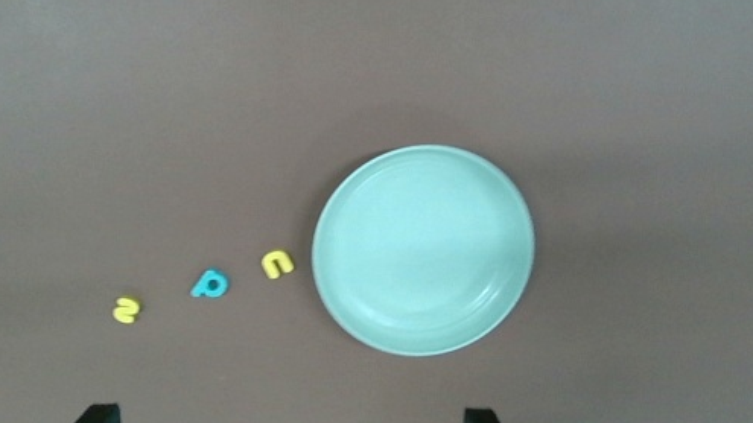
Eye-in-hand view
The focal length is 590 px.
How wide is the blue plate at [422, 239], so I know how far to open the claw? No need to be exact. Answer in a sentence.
The blue plate at [422, 239] has a width of 8 inches.
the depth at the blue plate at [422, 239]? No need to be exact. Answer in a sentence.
The blue plate at [422, 239] sits 21 inches from the camera.
